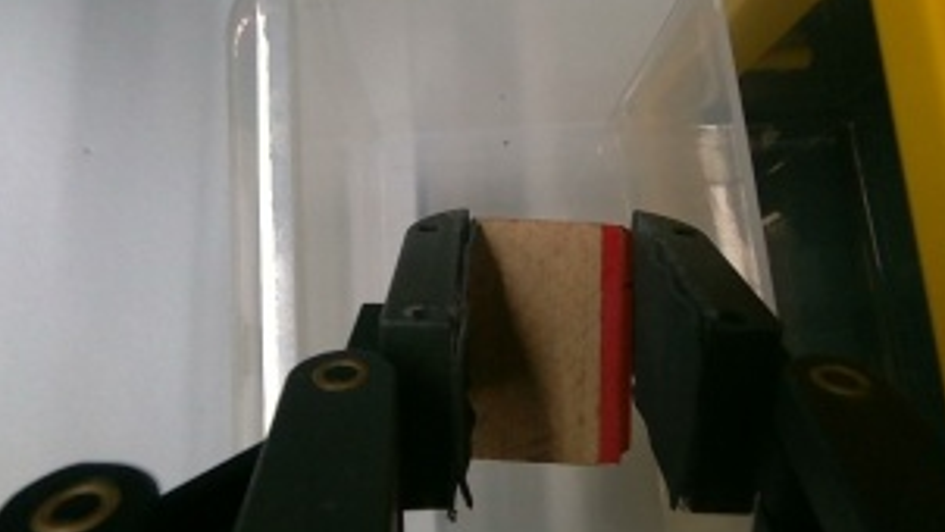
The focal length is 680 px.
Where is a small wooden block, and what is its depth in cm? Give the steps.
Pixel: (549, 267)
Edge pixels: (550, 223), (550, 461)
Span in the image = 461 - 223 = 238 px
Physical span: about 3.1 cm
Distance = focal length * physical span / span in the image = 680 * 3.1 / 238 = 8.9 cm
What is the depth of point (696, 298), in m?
0.075
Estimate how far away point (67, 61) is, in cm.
20.7
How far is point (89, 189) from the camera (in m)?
0.199
